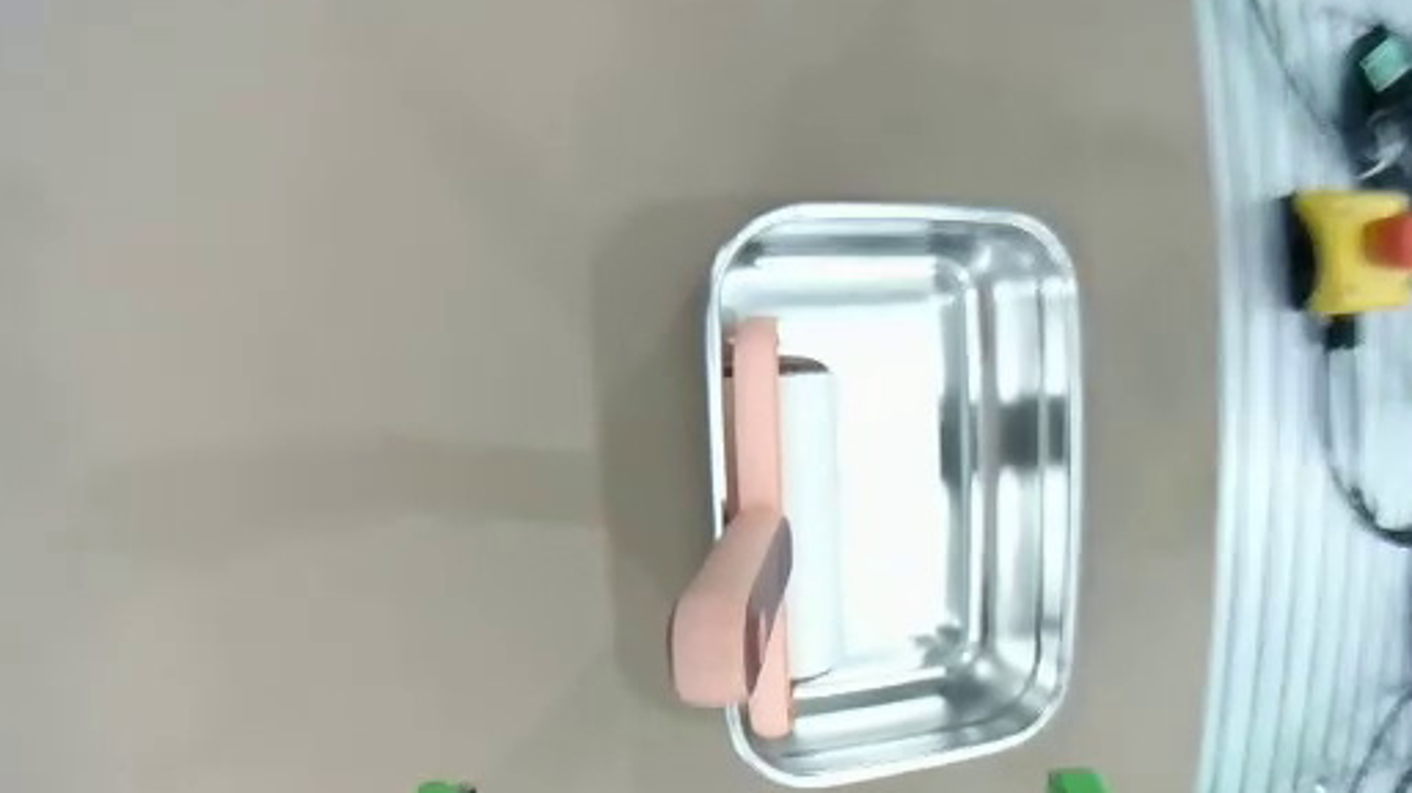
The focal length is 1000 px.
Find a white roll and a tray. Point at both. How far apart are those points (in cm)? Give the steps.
White roll: pixel (807, 386), depth ≈ 31.1 cm
Tray: pixel (934, 309), depth ≈ 36.6 cm
Gap in the image plane ≈ 6.4 cm
Depth gap = 36.6 − 31.1 = 5.5 cm
Total distance = √(gap in the image plane² + depth gap²) = √(6.4² + 5.5²) = 8.4 cm
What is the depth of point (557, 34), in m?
0.315
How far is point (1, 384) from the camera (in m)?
0.281
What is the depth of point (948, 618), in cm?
38.9
